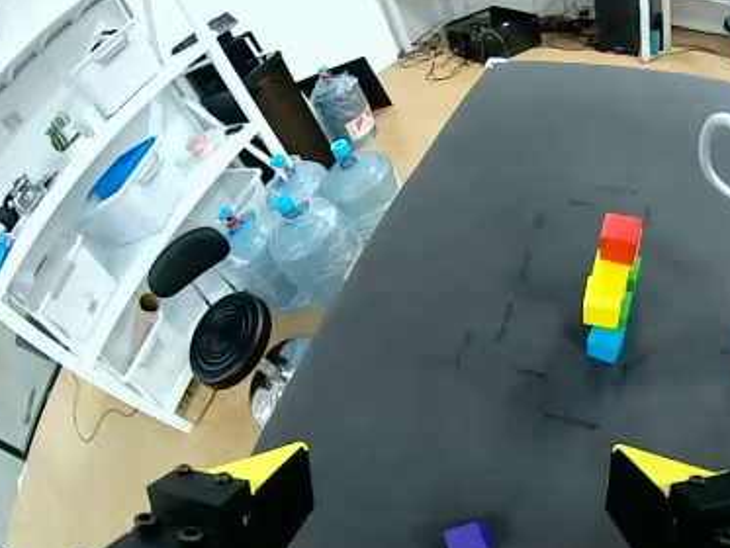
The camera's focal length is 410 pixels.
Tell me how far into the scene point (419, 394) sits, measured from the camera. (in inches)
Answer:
About 15.7 inches
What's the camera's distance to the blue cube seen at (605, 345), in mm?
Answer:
About 314 millimeters
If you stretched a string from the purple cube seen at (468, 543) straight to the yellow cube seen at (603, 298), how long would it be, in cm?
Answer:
About 22.6 centimeters
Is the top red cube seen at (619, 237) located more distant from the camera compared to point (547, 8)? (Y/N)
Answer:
N
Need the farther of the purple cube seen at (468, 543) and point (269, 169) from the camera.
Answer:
Point (269, 169)
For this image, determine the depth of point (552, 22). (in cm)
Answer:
About 230.2 centimeters
